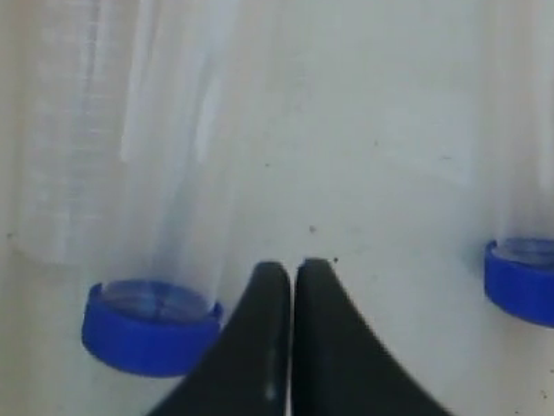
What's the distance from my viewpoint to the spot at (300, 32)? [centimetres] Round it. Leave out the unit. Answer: 18
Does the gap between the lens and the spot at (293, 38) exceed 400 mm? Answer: No
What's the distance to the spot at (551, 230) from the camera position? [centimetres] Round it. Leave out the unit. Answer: 18
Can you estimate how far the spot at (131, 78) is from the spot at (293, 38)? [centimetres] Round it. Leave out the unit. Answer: 5
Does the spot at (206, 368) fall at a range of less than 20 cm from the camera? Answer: Yes
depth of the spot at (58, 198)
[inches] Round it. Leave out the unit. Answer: 7
